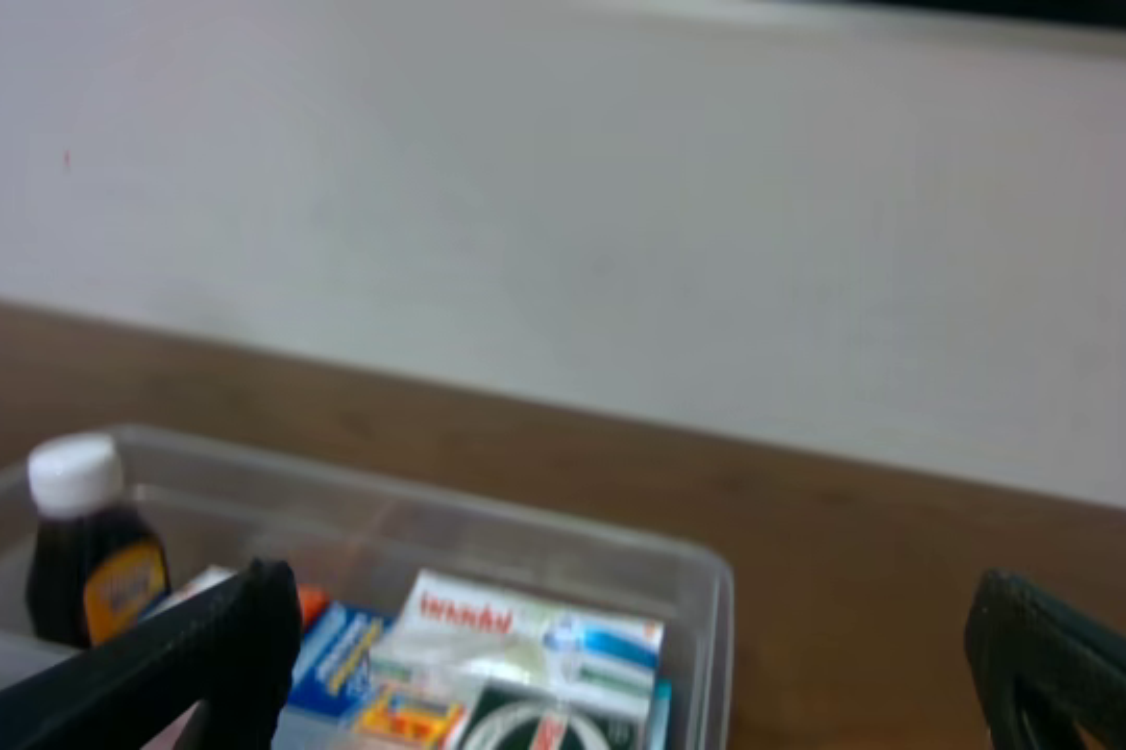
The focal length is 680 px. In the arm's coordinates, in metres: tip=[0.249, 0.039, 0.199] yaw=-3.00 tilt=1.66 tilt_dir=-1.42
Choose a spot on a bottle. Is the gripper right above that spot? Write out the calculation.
Bottle: at (99, 580)
Where the gripper would land: below the image
Error right in the image ≈ -0.219 m
Error up in the image ≈ 0.159 m
Image right, in the arm's axes = (cos(yaw), sin(yaw)) = (cos(-3.00), sin(-3.00)) = (-0.990, -0.141)
Image up, in the arm's axes = (-sin(yaw), cos(yaw)) = (0.141, -0.990)
Move = error right · image right + error up · image up = -0.219 · (-0.990, -0.141) + 0.159 · (0.141, -0.990) = (0.239, -0.127) m
Goal = tip + move = (0.249, 0.039) + (0.239, -0.127) = (0.488, -0.088) m
Distance to move = √(0.239² + (-0.127)²) = 0.271 m
Lined up (within 0.02 m)? 0.271 ≥ 0.02, so no
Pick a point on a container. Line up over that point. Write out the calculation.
Container: at (242, 503)
Where the gripper would land: below the image
Error right in the image ≈ -0.191 m
Error up in the image ≈ 0.221 m
Image right, in the arm's axes = (cos(yaw), sin(yaw)) = (cos(-3.00), sin(-3.00)) = (-0.990, -0.141)
Image up, in the arm's axes = (-sin(yaw), cos(yaw)) = (0.141, -0.990)
Move = error right · image right + error up · image up = -0.191 · (-0.990, -0.141) + 0.221 · (0.141, -0.990) = (0.220, -0.192) m
Goal = tip + move = (0.249, 0.039) + (0.220, -0.192) = (0.469, -0.153) m
Distance to move = √(0.220² + (-0.192)²) = 0.292 m
Lined up to begin with (within 0.02 m)? 0.292 ≥ 0.02, so no
